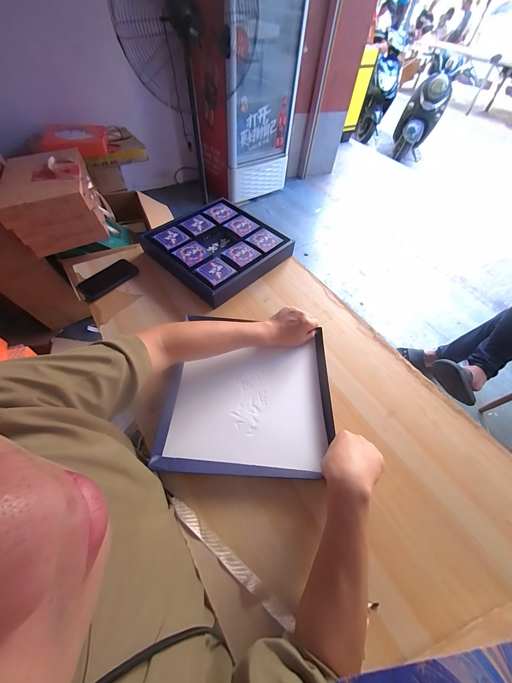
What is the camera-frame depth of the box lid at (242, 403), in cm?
57.2
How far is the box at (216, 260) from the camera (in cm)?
82.6
